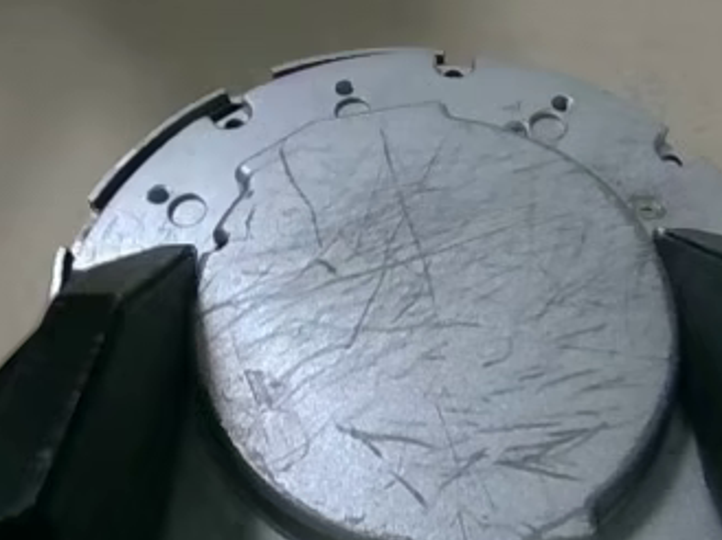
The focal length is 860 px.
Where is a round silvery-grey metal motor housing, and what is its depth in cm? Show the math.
Location: (440, 332)
Edge pixels: (97, 212), (652, 465)
Span in pixels = sqrt((652 - 97)**2 + (465 - 212)**2) = 610 px
Real span ~ 7.0 cm
Depth = focal length * real span / span in pixels = 860 * 7.0 / 610 = 9.9 cm
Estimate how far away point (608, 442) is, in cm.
8.4
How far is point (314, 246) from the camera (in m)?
0.10
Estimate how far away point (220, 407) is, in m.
0.09
